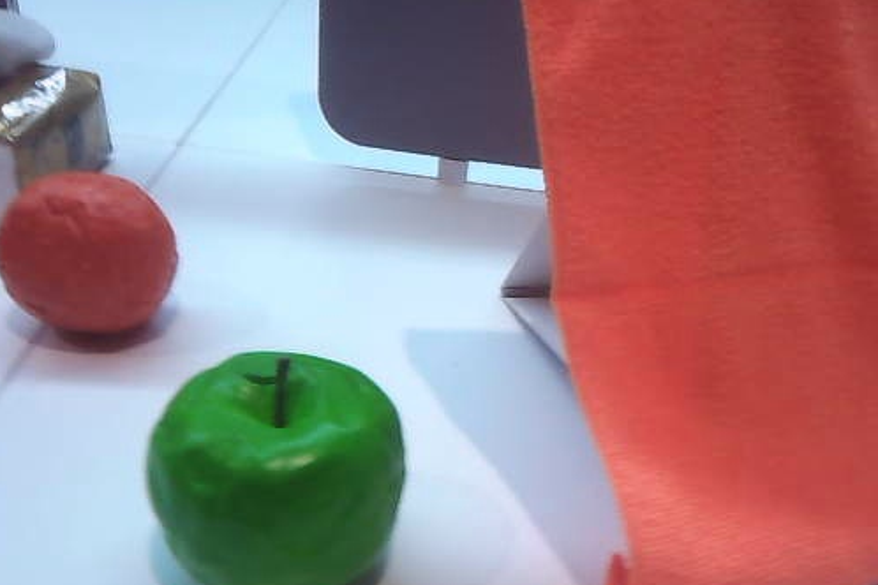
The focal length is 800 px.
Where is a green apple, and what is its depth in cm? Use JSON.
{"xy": [277, 451], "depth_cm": 23.5}
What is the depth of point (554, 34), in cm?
25.2
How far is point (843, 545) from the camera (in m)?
0.298
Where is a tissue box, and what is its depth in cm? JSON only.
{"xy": [23, 129], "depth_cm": 42.9}
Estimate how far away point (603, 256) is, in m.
0.272
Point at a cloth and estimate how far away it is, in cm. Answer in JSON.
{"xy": [810, 164], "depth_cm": 28.1}
